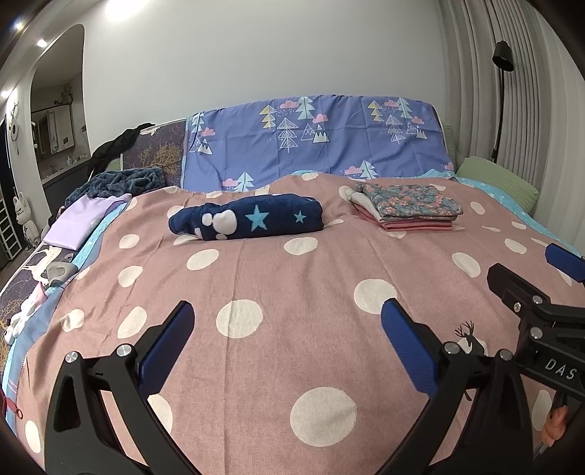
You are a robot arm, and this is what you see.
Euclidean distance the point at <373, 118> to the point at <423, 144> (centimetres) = 32.6
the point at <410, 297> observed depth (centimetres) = 30.4
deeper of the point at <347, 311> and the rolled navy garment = rolled navy garment
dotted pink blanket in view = yep
